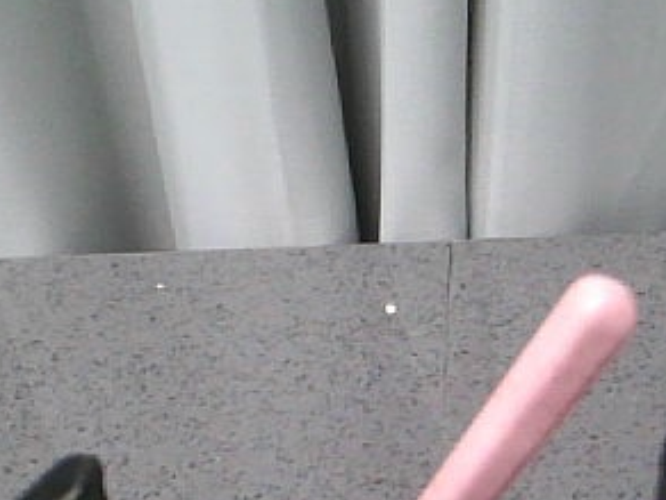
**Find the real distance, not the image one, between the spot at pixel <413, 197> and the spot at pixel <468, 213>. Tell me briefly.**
Somewhere around 30 millimetres.

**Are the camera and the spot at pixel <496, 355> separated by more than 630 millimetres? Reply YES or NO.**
NO

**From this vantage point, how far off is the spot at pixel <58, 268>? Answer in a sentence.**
The camera is 540 millimetres from the spot at pixel <58, 268>.

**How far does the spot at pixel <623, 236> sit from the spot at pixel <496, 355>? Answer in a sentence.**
The distance is about 103 millimetres.

